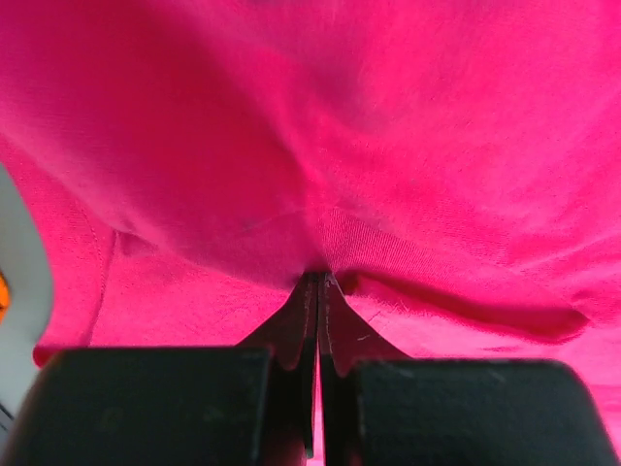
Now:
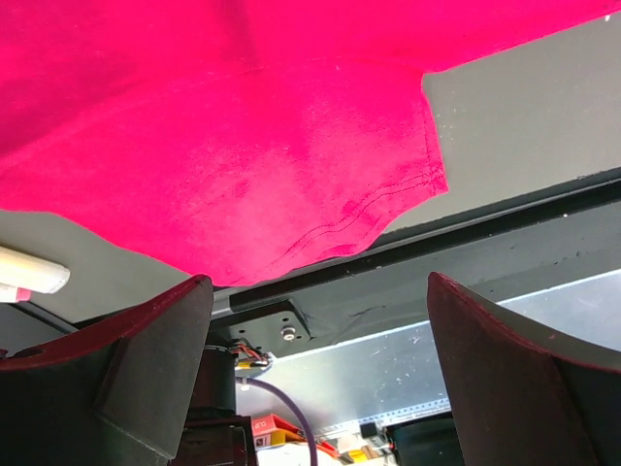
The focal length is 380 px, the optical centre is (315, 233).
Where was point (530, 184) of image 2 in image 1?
out of view
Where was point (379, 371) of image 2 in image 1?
out of view
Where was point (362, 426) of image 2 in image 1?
out of view
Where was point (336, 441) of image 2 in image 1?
out of view
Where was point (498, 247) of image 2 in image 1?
out of view
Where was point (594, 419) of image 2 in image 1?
on the gripper
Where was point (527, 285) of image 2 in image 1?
out of view
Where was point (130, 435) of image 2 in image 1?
on the gripper
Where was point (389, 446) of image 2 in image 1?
out of view
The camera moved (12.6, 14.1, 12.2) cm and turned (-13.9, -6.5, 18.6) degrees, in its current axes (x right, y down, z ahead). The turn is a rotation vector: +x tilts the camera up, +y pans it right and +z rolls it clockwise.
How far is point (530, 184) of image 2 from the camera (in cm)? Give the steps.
Same point in image 1: out of view, so can't triangulate
Estimated depth ≈ 25.5 cm
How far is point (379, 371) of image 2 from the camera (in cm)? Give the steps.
Same point in image 1: out of view, so can't triangulate
Estimated depth ≈ 48.8 cm
